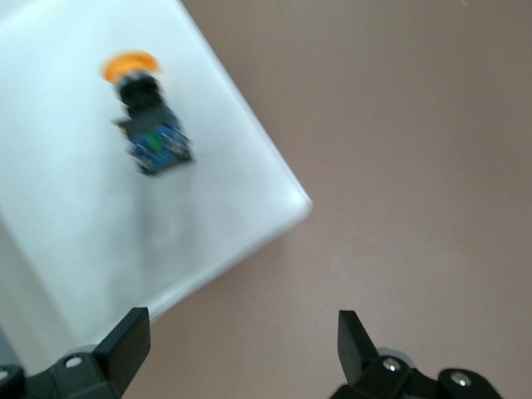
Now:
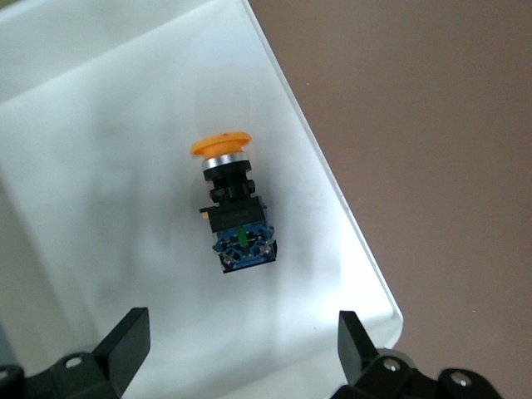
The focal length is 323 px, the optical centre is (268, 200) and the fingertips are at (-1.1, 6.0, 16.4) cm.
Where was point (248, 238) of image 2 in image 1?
[160, 142]
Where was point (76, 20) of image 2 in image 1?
out of view
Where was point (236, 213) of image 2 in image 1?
[144, 120]
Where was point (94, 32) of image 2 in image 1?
out of view
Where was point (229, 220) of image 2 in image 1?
[140, 127]
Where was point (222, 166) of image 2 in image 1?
[131, 83]
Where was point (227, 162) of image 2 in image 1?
[135, 80]
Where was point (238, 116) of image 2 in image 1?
[150, 45]
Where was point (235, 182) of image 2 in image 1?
[143, 95]
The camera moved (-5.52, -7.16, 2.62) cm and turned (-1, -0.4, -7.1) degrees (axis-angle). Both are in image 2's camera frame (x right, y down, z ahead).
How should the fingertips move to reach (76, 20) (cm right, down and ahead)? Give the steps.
In image 1: out of view, so can't triangulate
Depth ≈ 21.4 cm
Right of the camera ≈ -12.8 cm
Down from the camera ≈ -12.1 cm
From the fingertips = (right, down, depth) − fingertips = (-12.8, -12.1, 21.4) − (-1.1, 6.0, 16.4) = (-11.7, -18.1, 5.0) cm
Would the fingertips close on that exact spot? no
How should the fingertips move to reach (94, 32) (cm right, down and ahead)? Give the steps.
In image 1: out of view, so can't triangulate
Depth ≈ 22.2 cm
Right of the camera ≈ -12.1 cm
Down from the camera ≈ -11.8 cm
From the fingertips = (right, down, depth) − fingertips = (-12.1, -11.8, 22.2) − (-1.1, 6.0, 16.4) = (-11.0, -17.8, 5.8) cm
Would the fingertips close on that exact spot? no
